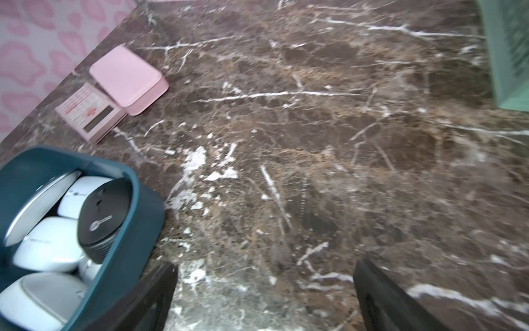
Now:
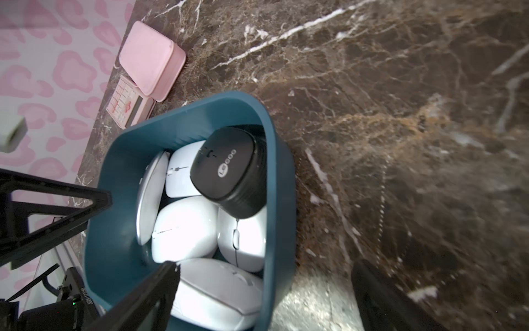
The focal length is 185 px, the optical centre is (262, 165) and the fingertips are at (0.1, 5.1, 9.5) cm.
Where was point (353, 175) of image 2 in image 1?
[288, 182]
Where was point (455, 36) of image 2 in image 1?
[337, 120]
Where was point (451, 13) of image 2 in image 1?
[336, 110]
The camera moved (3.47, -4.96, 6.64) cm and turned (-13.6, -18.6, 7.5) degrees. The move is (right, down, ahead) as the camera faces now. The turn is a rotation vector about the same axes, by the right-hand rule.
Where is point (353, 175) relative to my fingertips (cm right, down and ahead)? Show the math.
Same point in image 1: (288, 182)
Lens distortion: small
With the camera's turn undone = (288, 182) rotated by (13.6, 18.6, -7.5) degrees = (355, 129)
Parallax in y = 129 - 175 = -46 px
Pixels from centre = 129 - 165 = -36 px
Depth = (focal length × move down - pixels from centre × move ahead) / parallax = (185 × (-4.96) - (-36) × 6.64) / (-46) = (-917.6 - (-239.04)) / (-46) = -678.56 / (-46) = 14.8 cm
Right of the camera = (x - centre x) × depth / focal length = (353 - 262) × 14.8 / 185 = 7.3 cm
Down from the camera = (y - centre y) × depth / focal length = (175 - 165) × 14.8 / 185 = 0.8 cm
From the fingertips = (right, down, depth) - fingertips = (7.3, 0.8, 14.8) - (0.1, 5.1, 9.5) = (7.2, -4.3, 5.3) cm
Between the fingers? no
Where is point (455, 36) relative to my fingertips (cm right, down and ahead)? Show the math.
Same point in image 1: (337, 120)
Lens distortion: small
With the camera's turn undone = (337, 120) rotated by (13.6, 18.6, -7.5) degrees = (423, 34)
Parallax in x = 423 - 455 = -32 px
Pixels from centre = 423 - 262 = 161 px
Depth = (focal length × move right - pixels from centre × move ahead) / parallax = (185 × 3.47 - 161 × 6.64) / (-32) = (641.95 - 1069.04) / (-32) = -427.09 / (-32) = 13.3 cm
Right of the camera ≈ 13.9 cm
Down from the camera ≈ -8.7 cm
From the fingertips = (right, down, depth) - fingertips = (13.9, -8.7, 13.3) - (0.1, 5.1, 9.5) = (13.8, -13.8, 3.8) cm
Between the fingers? no
